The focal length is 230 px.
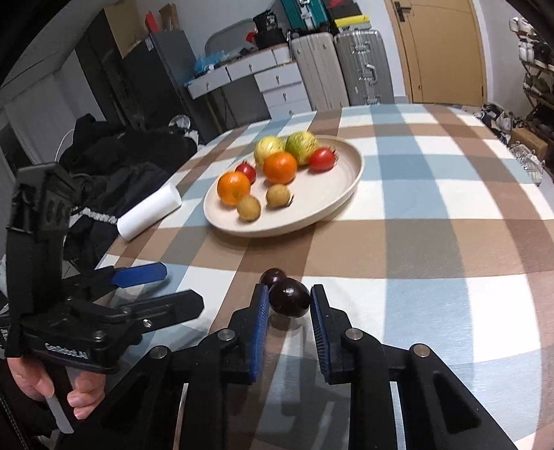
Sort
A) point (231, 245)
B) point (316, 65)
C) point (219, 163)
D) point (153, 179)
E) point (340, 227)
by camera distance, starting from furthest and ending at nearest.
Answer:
point (316, 65) > point (153, 179) > point (219, 163) > point (231, 245) > point (340, 227)

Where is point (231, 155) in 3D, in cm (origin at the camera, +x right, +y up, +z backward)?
(-9.6, 14.5, -45.1)

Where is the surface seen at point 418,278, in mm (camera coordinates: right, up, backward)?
(103, -38, -137)

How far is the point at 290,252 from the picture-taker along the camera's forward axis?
20.0cm

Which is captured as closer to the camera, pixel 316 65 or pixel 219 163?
pixel 219 163

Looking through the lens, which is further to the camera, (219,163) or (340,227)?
(219,163)

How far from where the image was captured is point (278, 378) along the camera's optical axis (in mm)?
121

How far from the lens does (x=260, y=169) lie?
0.332 meters

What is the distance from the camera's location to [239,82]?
190.9cm

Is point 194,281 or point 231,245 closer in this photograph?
point 194,281

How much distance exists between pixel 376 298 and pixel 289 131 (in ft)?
1.302

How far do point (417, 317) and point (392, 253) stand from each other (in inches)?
2.28

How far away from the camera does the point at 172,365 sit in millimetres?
63

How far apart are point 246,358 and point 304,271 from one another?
11.5 centimetres

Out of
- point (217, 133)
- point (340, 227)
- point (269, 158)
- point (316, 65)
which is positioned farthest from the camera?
point (217, 133)

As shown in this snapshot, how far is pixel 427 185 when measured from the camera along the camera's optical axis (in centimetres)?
20.1

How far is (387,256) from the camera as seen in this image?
6.34 inches

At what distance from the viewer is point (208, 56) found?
1.654 m

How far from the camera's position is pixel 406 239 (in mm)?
165

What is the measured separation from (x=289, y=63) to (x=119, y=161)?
1377mm

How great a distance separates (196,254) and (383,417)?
0.791ft

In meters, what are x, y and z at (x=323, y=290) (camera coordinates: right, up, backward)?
(0.024, -0.034, -0.111)

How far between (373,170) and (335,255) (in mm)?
134
